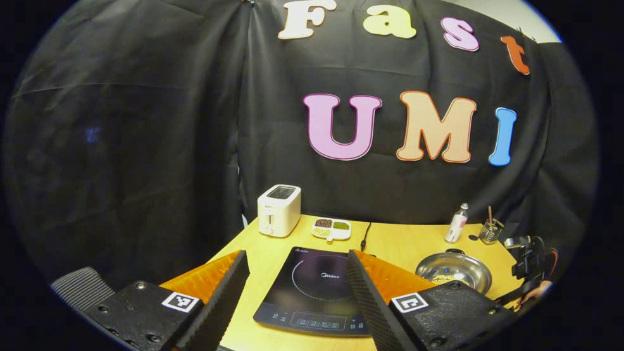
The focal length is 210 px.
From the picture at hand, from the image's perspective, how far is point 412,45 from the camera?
0.62 m

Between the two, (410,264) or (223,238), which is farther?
(223,238)

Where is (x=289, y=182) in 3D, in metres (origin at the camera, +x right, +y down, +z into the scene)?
(-0.101, 0.036, 0.911)

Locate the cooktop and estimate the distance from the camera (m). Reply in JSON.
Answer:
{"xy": [314, 295], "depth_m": 0.401}

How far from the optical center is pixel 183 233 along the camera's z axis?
62.0 centimetres

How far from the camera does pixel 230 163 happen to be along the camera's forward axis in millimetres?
902

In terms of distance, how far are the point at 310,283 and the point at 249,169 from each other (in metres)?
0.67

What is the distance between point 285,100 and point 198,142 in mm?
424

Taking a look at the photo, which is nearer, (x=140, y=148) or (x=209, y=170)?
(x=140, y=148)

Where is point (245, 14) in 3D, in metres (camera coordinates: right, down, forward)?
(-0.343, -0.980, 0.705)

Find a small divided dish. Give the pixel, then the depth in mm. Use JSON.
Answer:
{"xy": [331, 227], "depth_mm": 804}

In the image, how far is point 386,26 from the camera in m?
0.62

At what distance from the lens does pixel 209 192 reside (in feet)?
2.58

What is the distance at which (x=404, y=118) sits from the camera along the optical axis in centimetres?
71.2

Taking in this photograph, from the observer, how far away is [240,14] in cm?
68.0

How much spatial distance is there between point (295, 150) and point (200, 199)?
0.47 m

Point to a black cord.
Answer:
(364, 240)

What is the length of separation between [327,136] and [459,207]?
71.3 centimetres

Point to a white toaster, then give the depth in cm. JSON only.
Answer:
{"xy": [279, 210], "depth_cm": 66.7}

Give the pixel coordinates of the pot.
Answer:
(454, 271)

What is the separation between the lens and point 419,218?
2.688 ft

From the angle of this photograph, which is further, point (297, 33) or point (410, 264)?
point (297, 33)
